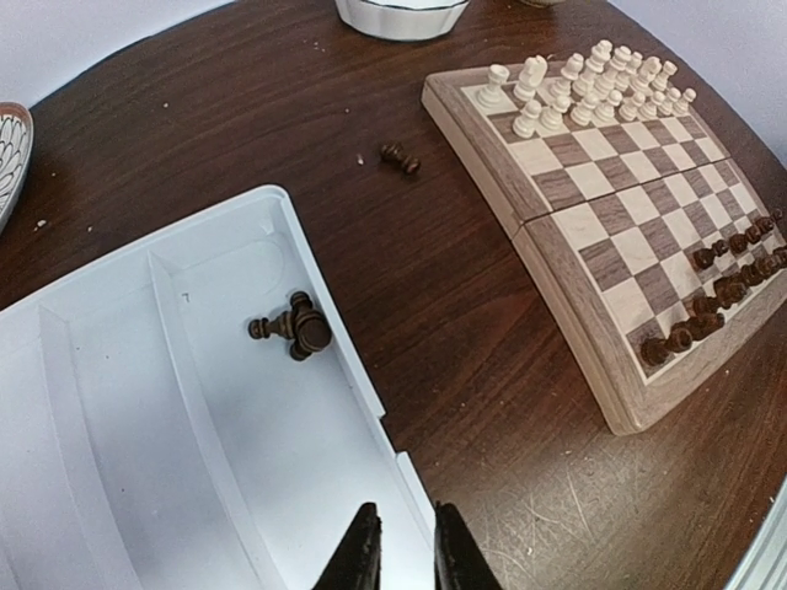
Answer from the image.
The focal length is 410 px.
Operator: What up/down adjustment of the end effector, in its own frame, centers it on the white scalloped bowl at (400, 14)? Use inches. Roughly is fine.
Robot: It's 8 in up.
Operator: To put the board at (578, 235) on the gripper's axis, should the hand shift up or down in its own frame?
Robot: The gripper should go up.
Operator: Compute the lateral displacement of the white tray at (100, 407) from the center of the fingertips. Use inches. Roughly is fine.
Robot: 7 in left.
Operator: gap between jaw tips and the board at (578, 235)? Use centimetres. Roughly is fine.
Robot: About 21 cm.
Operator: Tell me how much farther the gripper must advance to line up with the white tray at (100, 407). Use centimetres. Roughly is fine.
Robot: Approximately 8 cm.
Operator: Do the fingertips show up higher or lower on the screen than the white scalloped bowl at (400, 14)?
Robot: The fingertips are lower in the image.
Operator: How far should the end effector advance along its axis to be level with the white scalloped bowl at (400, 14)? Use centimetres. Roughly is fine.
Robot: About 30 cm along the axis.
